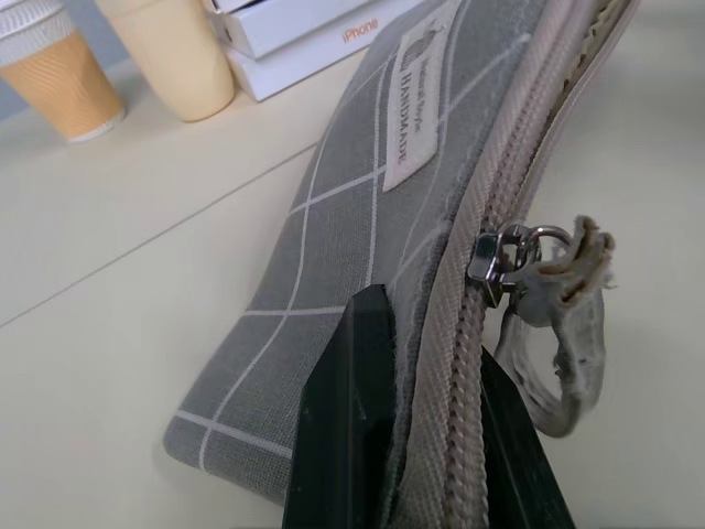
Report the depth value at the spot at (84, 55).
approx. 34.3 cm
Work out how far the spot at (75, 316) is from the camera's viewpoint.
approx. 20.7 cm
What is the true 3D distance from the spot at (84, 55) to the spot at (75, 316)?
approx. 24.9 cm
